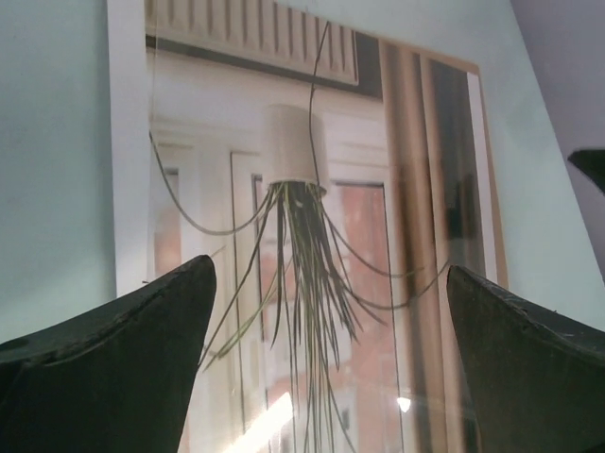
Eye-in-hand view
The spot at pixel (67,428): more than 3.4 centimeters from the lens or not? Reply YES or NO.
YES

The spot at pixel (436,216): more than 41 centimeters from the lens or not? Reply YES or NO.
NO

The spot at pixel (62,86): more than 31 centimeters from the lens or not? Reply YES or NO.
NO

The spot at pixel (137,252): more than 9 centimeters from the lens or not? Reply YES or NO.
YES

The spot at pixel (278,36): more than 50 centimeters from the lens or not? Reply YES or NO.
NO

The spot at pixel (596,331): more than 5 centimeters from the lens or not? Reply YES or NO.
YES

